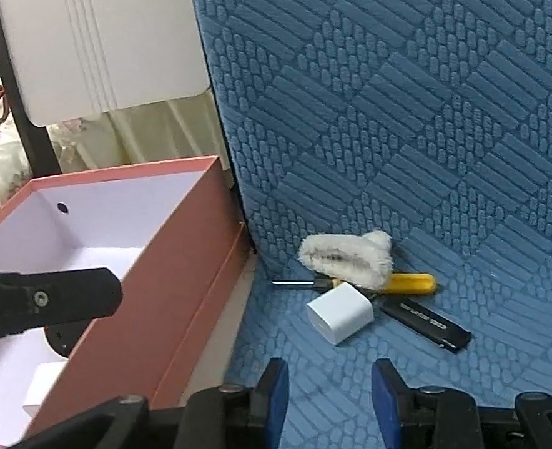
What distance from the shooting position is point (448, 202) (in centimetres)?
38.3

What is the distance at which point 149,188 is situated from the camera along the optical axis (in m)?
0.499

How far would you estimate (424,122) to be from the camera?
0.351 meters

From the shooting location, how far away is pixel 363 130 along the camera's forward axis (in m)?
0.370

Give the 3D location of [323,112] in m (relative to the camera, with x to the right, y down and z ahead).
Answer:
(0.037, -0.093, 0.368)

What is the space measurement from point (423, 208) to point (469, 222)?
0.144ft

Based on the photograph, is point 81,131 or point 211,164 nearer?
point 211,164

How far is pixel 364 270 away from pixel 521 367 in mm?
152

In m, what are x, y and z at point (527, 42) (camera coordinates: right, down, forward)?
(0.183, -0.142, 0.288)

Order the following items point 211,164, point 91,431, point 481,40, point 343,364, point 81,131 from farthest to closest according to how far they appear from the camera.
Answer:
point 81,131 > point 211,164 > point 343,364 > point 481,40 > point 91,431

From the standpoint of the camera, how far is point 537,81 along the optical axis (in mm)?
301

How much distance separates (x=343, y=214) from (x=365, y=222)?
0.022 meters

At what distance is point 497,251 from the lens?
1.261 feet

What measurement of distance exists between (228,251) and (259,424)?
368 millimetres

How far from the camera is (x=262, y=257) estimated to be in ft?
1.477

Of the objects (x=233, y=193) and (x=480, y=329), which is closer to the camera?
(x=480, y=329)

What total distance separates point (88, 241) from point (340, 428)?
0.436 meters

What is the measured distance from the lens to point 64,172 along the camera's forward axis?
610 mm

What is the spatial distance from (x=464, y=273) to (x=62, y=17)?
0.500 meters

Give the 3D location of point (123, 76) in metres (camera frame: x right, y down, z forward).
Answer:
(-0.165, -0.160, 0.457)

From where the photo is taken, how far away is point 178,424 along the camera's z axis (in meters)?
0.088

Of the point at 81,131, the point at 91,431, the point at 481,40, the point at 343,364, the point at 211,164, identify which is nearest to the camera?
the point at 91,431

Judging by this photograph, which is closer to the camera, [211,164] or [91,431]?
[91,431]
